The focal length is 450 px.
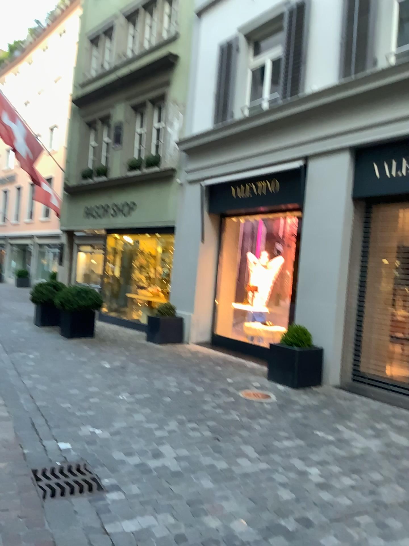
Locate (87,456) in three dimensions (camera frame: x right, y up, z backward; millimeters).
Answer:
(-819, -1331, -3193)

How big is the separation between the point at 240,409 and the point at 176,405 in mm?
628

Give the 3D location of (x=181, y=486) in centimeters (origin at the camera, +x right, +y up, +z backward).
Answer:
(-14, -137, -283)

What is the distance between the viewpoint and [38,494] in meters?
2.62

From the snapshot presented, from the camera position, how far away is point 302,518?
8.32 feet

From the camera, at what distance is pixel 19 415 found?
3945 mm

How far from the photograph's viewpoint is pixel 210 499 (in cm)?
269

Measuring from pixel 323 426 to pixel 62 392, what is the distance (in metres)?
2.62

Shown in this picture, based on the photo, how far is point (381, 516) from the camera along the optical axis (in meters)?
2.63

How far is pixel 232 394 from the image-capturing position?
16.1ft

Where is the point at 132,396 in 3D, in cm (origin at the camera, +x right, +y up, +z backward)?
(-73, -133, -464)

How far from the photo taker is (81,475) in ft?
9.50

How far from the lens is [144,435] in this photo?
3650mm

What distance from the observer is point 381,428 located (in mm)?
4105
